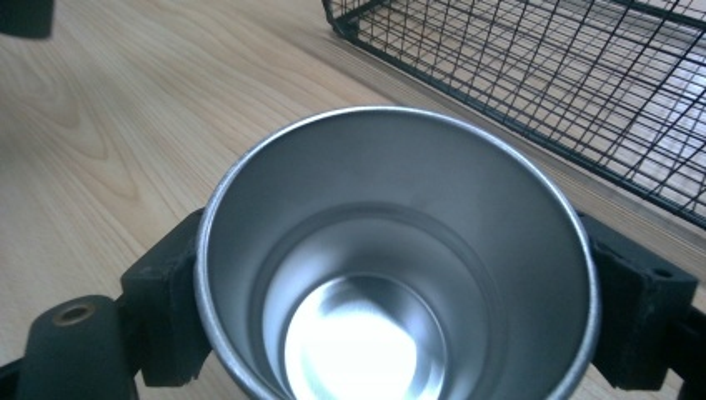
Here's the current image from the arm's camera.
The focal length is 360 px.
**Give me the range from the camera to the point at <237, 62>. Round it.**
10 in

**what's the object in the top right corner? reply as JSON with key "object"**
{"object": "black wire mesh basket"}

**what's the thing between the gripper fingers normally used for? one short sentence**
It's normally used for holding drinks.

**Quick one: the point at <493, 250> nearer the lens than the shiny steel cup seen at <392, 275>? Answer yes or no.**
yes

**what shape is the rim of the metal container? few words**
round, circular

